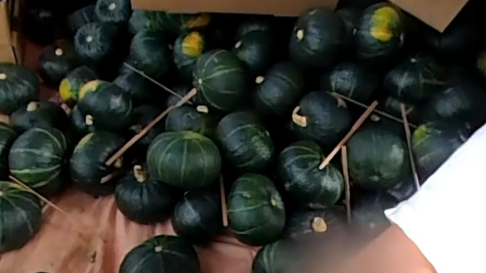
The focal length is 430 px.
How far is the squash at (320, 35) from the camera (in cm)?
64.5
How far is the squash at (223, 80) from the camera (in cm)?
66.7
